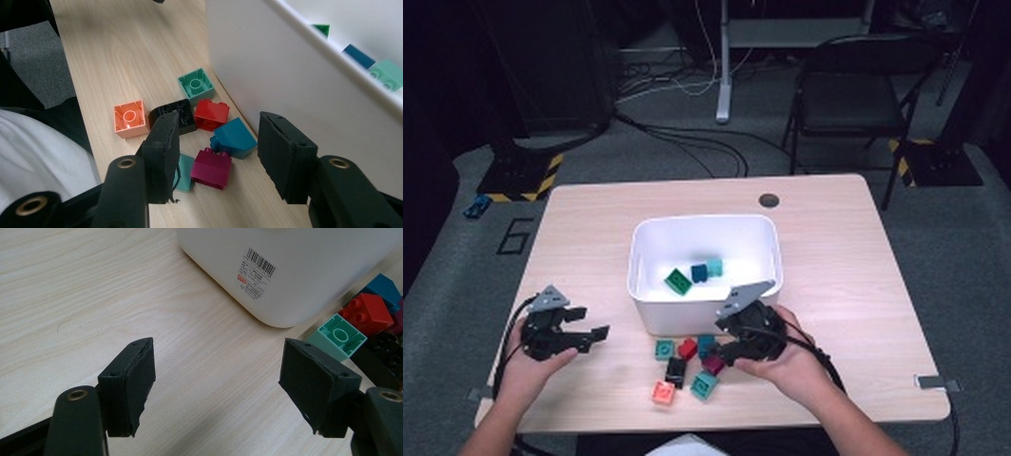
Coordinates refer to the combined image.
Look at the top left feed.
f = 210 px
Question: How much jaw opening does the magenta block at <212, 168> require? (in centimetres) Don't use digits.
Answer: Three centimetres.

